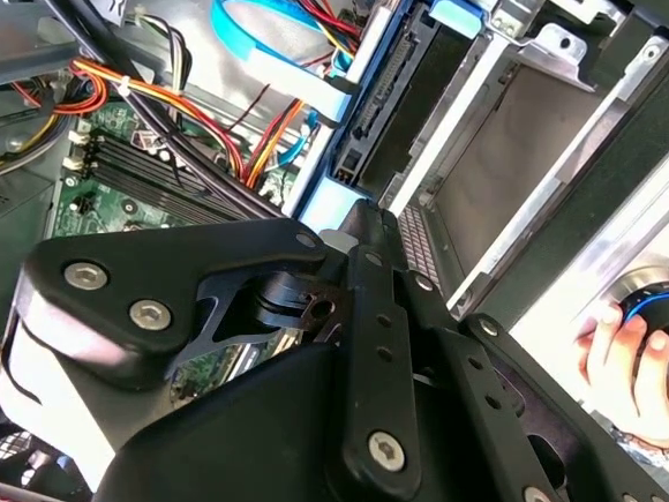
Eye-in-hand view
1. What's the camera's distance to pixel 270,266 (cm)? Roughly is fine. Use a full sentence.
From the viewpoint of this photo, pixel 270,266 is 10 centimeters away.
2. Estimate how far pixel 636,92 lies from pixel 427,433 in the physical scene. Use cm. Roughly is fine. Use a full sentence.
The distance of pixel 427,433 from pixel 636,92 is about 13 centimeters.
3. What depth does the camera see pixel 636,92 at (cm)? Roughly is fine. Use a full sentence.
The camera is separated from pixel 636,92 by 15 centimeters.
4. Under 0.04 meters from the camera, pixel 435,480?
No.
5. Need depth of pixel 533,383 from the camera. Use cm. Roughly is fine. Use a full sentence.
Pixel 533,383 has a depth from the camera of 10 centimeters.
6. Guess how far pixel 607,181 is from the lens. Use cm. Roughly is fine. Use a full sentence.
Pixel 607,181 is at a depth of 15 centimeters.
